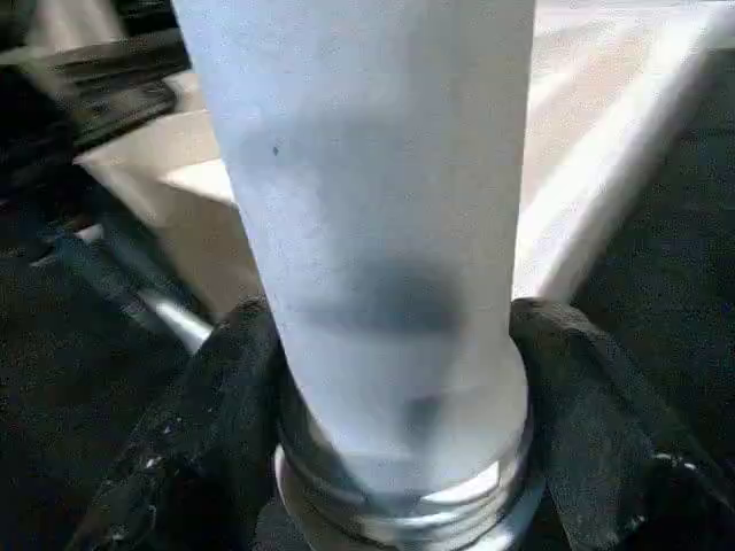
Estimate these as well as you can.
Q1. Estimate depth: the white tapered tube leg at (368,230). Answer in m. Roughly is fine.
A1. approximately 0.05 meters

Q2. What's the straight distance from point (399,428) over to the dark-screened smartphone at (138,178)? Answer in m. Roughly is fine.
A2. There isn't a dark-screened smartphone in this view.

